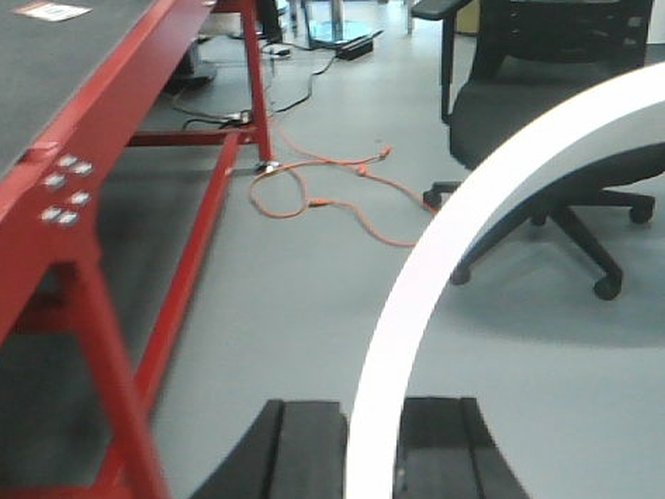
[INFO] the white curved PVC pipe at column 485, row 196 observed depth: 11.0 cm
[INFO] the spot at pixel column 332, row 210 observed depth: 223.3 cm
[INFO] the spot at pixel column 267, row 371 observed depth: 163.3 cm
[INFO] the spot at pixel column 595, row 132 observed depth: 11.0 cm
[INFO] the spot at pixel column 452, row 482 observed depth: 8.6 cm
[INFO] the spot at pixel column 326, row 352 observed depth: 167.4 cm
